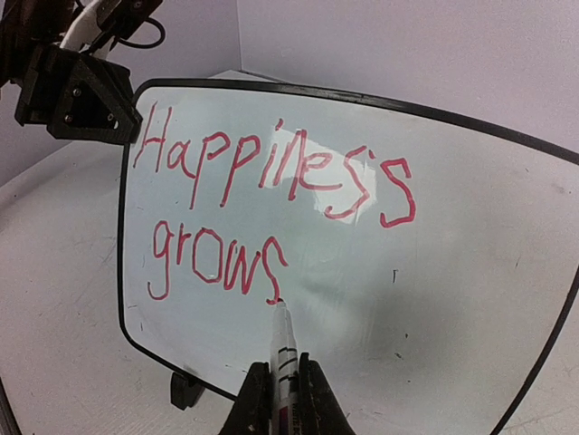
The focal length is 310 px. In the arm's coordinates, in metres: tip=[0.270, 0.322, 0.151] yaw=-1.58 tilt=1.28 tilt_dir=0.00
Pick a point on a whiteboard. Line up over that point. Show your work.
Whiteboard: pixel (411, 228)
Going straight down, the gripper lands at: (289, 433)
Gap right in the picture ≈ 0.060 m
Gap up in the picture ≈ 0.068 m
Picture right, in the arm's axes = (cos(yaw), sin(yaw)) = (cos(-1.58), sin(-1.58)) = (-0.009, -1.000)
Picture up, in the arm's axes = (-sin(yaw), cos(yaw)) = (1.000, -0.009)
Move = gap right × picture right + gap up × picture up = 0.060 × (-0.009, -1.000) + 0.068 × (1.000, -0.009) = (0.067, -0.061) m
Target = tip + move = (0.270, 0.322) + (0.067, -0.061) = (0.337, 0.261) m
Distance to move = √(0.067² + (-0.061)²) = 0.091 m
Lined up to begin with (within 0.02 m)? 0.091 ≥ 0.02, so no
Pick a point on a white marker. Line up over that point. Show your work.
White marker: pixel (284, 362)
Going straight down, the gripper lands at: (289, 433)
Gap right in the picture ≈ -0.001 m
Gap up in the picture ≈ 0.001 m
Picture right, in the arm's axes = (cos(yaw), sin(yaw)) = (cos(-1.58), sin(-1.58)) = (-0.009, -1.000)
Picture up, in the arm's axes = (-sin(yaw), cos(yaw)) = (1.000, -0.009)
Move = gap right × picture right + gap up × picture up = -0.001 × (-0.009, -1.000) + 0.001 × (1.000, -0.009) = (0.001, 0.001) m
Target = tip + move = (0.270, 0.322) + (0.001, 0.001) = (0.271, 0.323) m
Distance to move = √(0.001² + 0.001²) = 0.001 m
Lined up to begin with (within 0.02 m)? 0.001 < 0.02, so yes
